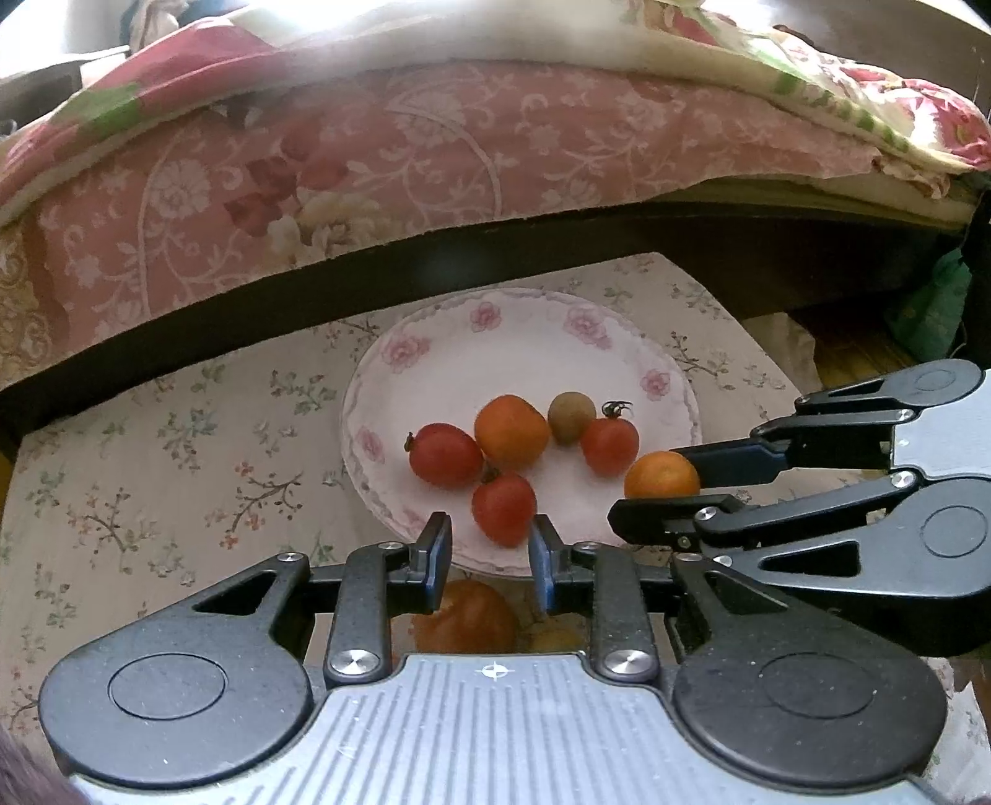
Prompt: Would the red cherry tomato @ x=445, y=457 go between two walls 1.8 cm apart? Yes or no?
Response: no

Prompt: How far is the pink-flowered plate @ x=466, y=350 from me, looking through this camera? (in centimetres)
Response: Estimated at 28.2 cm.

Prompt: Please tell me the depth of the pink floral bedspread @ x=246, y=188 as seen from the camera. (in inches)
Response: It's roughly 9.0 in from the lens.

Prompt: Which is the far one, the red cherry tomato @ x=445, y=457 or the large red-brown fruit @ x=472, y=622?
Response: The red cherry tomato lies farther out.

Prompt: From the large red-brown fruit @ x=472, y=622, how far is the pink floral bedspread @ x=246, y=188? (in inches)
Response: Roughly 10.6 in in a straight line.

